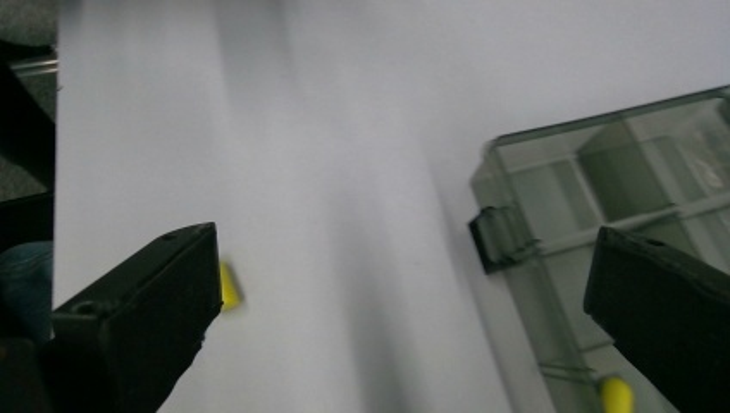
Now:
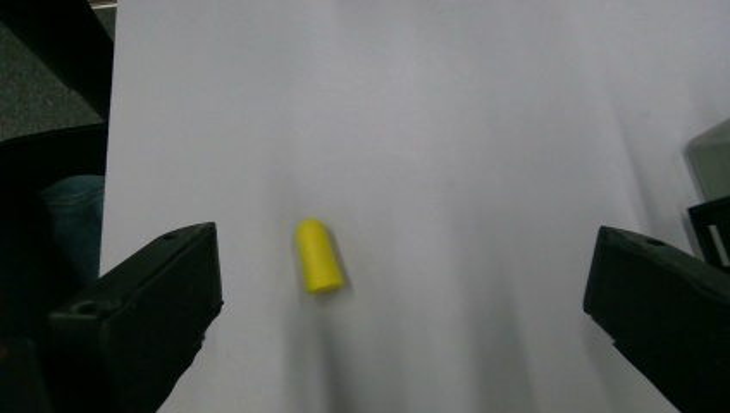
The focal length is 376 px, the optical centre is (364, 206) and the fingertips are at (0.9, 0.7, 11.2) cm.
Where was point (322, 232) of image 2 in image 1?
[223, 266]
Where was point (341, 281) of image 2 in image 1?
[238, 300]
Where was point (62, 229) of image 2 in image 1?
[12, 293]
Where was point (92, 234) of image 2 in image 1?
[41, 293]
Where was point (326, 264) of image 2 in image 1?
[226, 288]
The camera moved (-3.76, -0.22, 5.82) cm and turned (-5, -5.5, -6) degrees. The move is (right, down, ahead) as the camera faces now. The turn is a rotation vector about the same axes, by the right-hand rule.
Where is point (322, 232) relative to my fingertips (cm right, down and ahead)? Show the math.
Match in image 1: (223, 266)
Lens distortion: small
Without the rotation = (223, 266) rotated by (5, 5.5, 6) degrees = (260, 219)
Shift in x = 260 - 322 = -62 px
Pixels from centre = 260 - 364 = -104 px
Depth = (focal length * move right - pixels from centre * move ahead) / shift = (376 * (-3.76) - (-104) * 5.82) / (-62) = (-1413.76 - (-605.28)) / (-62) = -808.48 / (-62) = 13.0 cm
Right of the camera = (x - centre x) * depth / focal length = (322 - 364) * 13.0 / 376 = -1.5 cm
Down from the camera = (y - centre y) * depth / focal length = (232 - 206) * 13.0 / 376 = 0.9 cm
From the fingertips = (right, down, depth) - fingertips = (-1.5, 0.9, 13.0) - (0.9, 0.7, 11.2) = (-2.4, 0.2, 1.8) cm
Would closing now pinch that exact spot? no
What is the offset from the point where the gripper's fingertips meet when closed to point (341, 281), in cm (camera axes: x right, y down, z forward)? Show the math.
Match in image 1: (238, 300)
Lens distortion: small
Without the rotation = (238, 300) rotated by (5, 5.5, 6) degrees = (272, 253)
Shift in x = 272 - 341 = -69 px
Pixels from centre = 272 - 364 = -92 px
Depth = (focal length * move right - pixels from centre * move ahead) / shift = (376 * (-3.76) - (-92) * 5.82) / (-69) = (-1413.76 - (-535.44)) / (-69) = -878.32 / (-69) = 12.7 cm
Right of the camera = (x - centre x) * depth / focal length = (341 - 364) * 12.7 / 376 = -0.8 cm
Down from the camera = (y - centre y) * depth / focal length = (281 - 206) * 12.7 / 376 = 2.5 cm
From the fingertips = (right, down, depth) - fingertips = (-0.8, 2.5, 12.7) - (0.9, 0.7, 11.2) = (-1.7, 1.8, 1.5) cm
Would closing now pinch that exact spot? no
